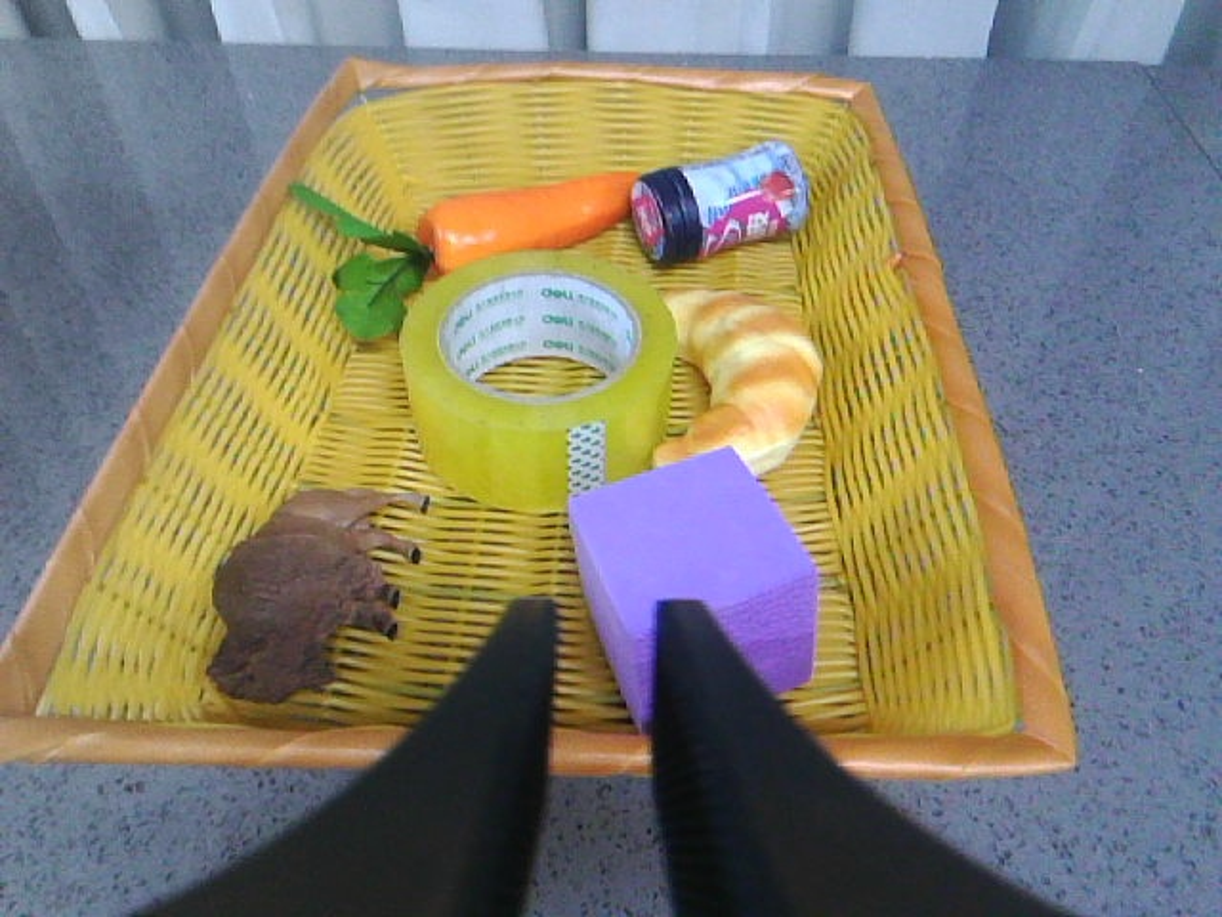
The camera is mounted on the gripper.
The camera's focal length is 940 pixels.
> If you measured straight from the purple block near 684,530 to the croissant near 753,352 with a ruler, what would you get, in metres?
I get 0.118 m.
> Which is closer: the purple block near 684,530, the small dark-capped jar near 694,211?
The purple block is closest.
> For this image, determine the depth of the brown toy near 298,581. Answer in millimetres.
Maybe 303 mm.
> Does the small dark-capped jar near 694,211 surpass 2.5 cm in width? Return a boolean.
True
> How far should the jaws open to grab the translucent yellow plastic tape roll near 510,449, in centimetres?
9.9 cm
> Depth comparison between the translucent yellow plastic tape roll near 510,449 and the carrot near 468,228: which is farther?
The carrot sits farther back.
